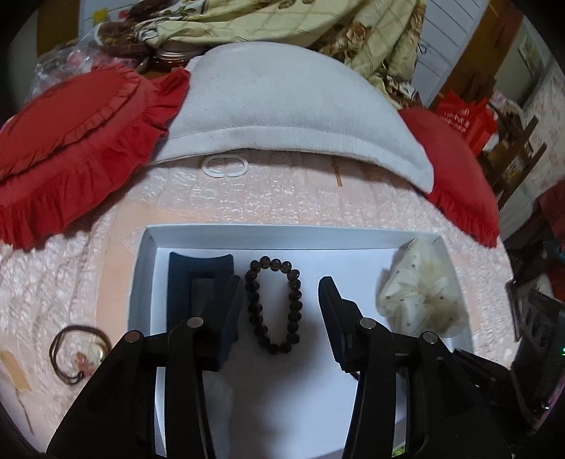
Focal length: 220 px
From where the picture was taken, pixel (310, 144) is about 8.7 inches away.
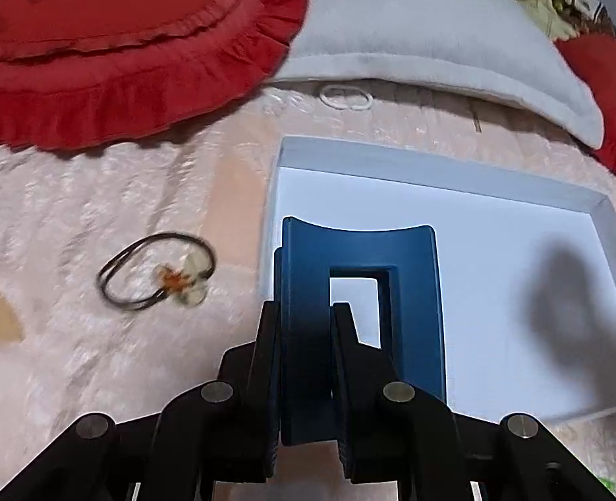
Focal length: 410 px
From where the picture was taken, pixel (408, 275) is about 4.9 inches away.
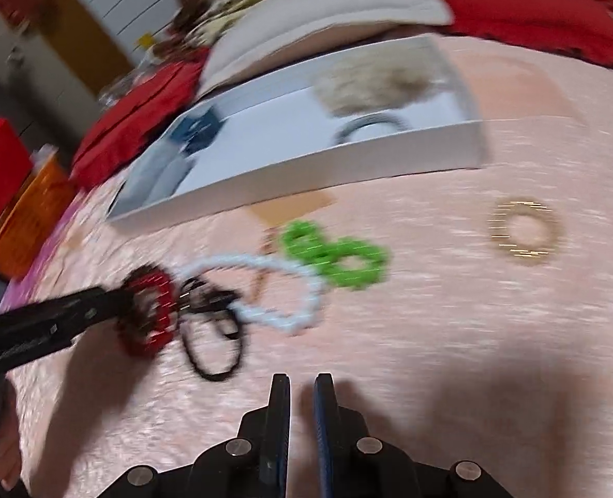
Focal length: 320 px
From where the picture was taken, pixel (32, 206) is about 20.2 inches away.
